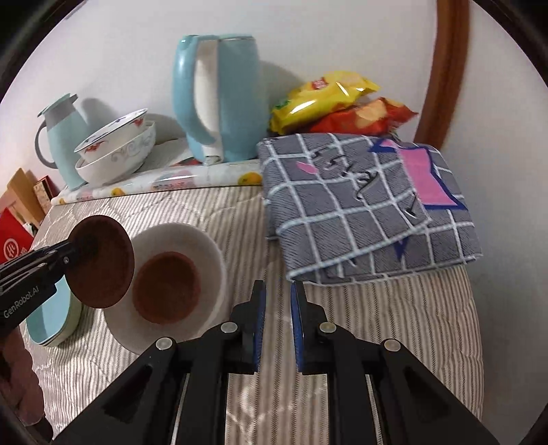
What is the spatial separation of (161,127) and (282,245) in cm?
43.9

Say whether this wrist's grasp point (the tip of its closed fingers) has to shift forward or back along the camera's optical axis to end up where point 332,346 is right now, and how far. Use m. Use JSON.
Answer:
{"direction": "back", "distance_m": 0.061}

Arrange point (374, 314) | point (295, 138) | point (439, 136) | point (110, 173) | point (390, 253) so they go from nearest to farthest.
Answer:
point (374, 314) < point (390, 253) < point (295, 138) < point (110, 173) < point (439, 136)

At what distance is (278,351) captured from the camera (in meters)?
0.17

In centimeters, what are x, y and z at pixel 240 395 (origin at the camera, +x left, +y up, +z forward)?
(3.3, -14.2, 14.3)

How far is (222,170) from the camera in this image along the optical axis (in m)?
0.27

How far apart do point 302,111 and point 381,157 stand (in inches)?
5.85

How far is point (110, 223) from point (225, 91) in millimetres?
216

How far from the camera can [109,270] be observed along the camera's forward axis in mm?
130

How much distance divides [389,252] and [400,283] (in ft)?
0.12

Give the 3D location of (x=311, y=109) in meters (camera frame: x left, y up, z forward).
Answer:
(-0.051, 0.193, 0.284)

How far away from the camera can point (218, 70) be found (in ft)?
0.67

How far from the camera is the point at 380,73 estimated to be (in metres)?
0.30

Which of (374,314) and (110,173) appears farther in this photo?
(110,173)

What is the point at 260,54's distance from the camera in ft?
0.94

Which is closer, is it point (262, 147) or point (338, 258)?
point (338, 258)

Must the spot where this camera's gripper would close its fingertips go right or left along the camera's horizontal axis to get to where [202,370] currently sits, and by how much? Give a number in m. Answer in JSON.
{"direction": "left", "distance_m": 0.025}

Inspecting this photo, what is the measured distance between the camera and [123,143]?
0.28 metres

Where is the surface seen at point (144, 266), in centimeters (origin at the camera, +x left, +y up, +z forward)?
(13.4, -3.3, 17.9)

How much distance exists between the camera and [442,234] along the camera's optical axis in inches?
7.65

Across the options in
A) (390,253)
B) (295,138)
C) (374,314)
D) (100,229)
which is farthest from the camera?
(295,138)

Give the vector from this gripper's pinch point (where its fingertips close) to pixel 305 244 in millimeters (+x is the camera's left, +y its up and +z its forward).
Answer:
(-22, 27, 49)

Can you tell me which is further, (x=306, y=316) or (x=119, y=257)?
(x=119, y=257)

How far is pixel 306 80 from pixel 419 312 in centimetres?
42.6

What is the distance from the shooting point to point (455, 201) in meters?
0.20

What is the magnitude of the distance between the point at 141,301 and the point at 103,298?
0.147 ft

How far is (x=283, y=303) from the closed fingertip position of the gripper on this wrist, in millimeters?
73
